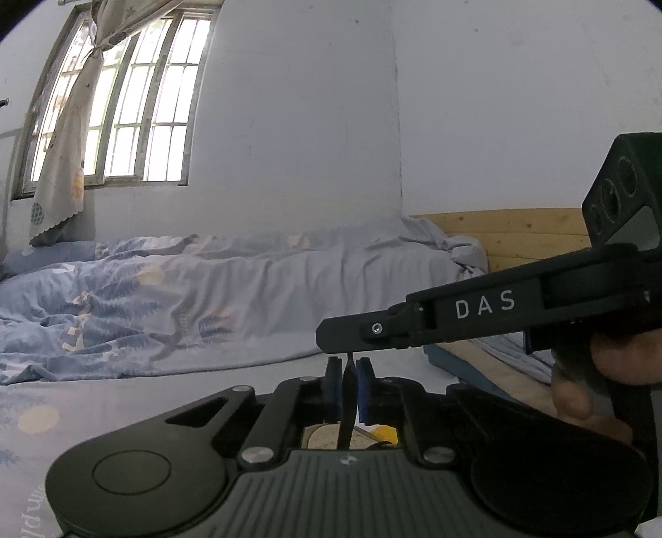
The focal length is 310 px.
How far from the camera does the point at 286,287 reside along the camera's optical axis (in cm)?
89.1

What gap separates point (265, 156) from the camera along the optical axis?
133.8 cm

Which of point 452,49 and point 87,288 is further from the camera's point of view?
point 452,49

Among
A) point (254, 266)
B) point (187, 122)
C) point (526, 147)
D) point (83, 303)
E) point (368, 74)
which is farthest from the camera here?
point (368, 74)

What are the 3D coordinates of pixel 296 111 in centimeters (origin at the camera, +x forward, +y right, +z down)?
(137.7, -26.0, -90.8)

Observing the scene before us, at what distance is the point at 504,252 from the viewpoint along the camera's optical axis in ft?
3.725

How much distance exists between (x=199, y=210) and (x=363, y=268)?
2.565ft

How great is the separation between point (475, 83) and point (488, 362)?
1391mm

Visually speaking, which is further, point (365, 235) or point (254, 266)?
point (365, 235)

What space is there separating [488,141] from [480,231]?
1.421 ft

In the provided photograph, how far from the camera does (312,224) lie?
1.485 meters

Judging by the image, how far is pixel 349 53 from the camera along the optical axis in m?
1.457

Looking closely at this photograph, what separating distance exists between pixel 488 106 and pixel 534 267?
148.8cm

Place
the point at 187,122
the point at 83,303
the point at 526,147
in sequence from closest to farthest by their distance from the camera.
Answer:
the point at 83,303 < the point at 526,147 < the point at 187,122

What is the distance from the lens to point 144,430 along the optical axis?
6.0 centimetres

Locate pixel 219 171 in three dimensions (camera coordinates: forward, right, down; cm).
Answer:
(124.4, -58.0, -53.5)

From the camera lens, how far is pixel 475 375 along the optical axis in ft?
1.570

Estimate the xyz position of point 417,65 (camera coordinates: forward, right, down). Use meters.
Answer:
(1.474, 0.419, -1.359)

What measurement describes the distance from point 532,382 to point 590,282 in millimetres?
429

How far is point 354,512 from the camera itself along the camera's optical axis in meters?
0.043

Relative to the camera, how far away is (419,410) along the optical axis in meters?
0.078

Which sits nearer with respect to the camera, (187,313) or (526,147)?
(187,313)

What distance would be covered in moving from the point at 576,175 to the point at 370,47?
1470 millimetres
